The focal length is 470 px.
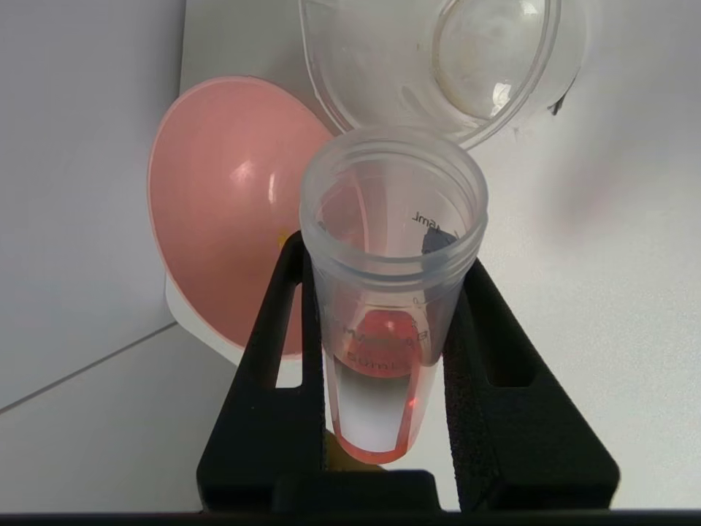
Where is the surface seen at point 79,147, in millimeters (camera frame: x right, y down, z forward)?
(-172, -73, 291)

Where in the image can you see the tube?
(389,242)

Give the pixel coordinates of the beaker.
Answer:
(444, 66)

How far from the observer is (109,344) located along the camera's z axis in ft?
1.269

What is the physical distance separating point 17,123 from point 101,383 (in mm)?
233

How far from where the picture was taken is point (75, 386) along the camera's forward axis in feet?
1.221

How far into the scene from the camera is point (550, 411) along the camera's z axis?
0.238 feet

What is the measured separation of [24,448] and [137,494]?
20.7cm

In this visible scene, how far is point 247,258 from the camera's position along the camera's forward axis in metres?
0.312

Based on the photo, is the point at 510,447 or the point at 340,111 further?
the point at 340,111

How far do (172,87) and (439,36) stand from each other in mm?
199

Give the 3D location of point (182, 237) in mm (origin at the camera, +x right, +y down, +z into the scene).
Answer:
(-106, -16, 292)

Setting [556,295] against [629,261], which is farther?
[556,295]

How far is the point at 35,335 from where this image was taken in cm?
32.1

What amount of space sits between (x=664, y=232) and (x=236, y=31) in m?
0.267

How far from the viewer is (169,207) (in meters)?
0.284

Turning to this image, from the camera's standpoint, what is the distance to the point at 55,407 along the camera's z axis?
36.3 cm

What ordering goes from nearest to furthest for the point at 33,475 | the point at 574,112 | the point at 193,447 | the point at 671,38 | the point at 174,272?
the point at 671,38
the point at 574,112
the point at 174,272
the point at 33,475
the point at 193,447

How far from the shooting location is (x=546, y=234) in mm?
244
